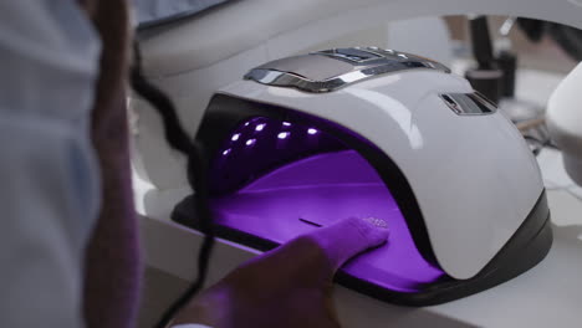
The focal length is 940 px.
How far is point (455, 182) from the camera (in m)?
0.513
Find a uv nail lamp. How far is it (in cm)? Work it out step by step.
Location: (378, 170)
Endpoints: (203, 118), (550, 230)
Size in the image = √((550 - 203)² + (230 - 118)²) = 365 px
Actual size ≈ 21.0 cm
Distance from the camera = focal length · actual size / size in the image = 940 · 21.0 / 365 = 54.1 cm
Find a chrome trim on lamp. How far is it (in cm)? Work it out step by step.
Location: (358, 72)
Endpoints: (244, 77), (443, 65)
Size in the image = √((443 - 244)² + (77 - 65)²) = 199 px
Actual size ≈ 12.0 cm
Distance from the camera = focal length · actual size / size in the image = 940 · 12.0 / 199 = 56.7 cm
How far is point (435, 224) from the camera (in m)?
0.512
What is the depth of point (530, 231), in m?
0.544
